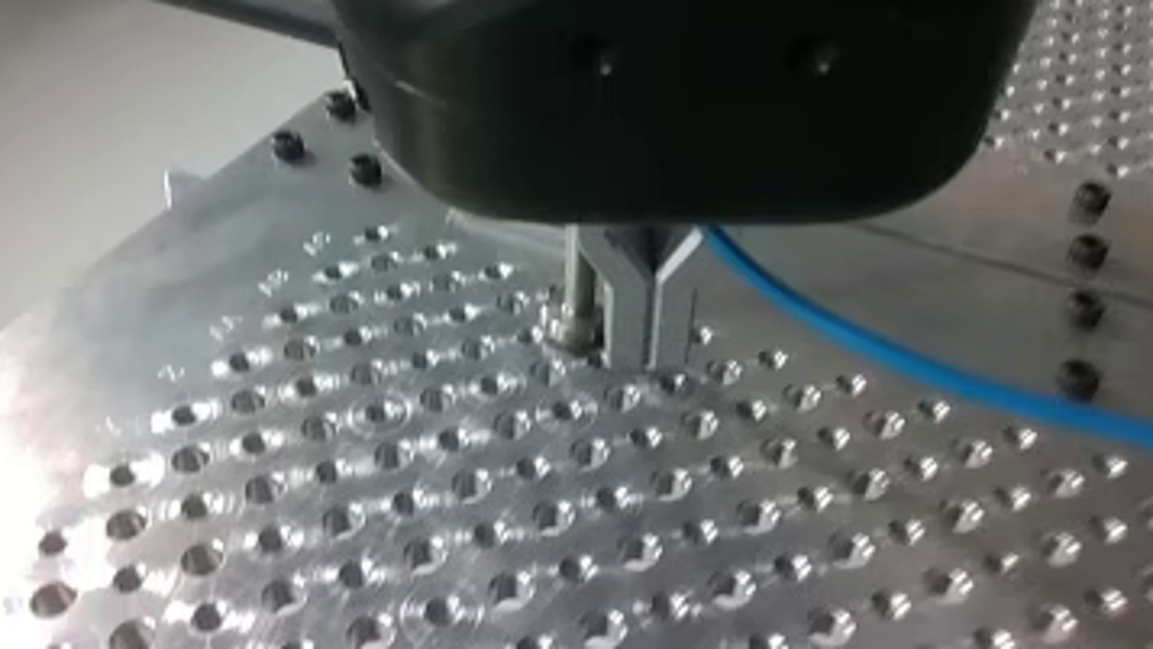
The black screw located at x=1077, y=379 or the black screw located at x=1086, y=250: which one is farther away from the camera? The black screw located at x=1086, y=250
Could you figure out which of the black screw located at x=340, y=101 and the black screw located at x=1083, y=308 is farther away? The black screw located at x=340, y=101
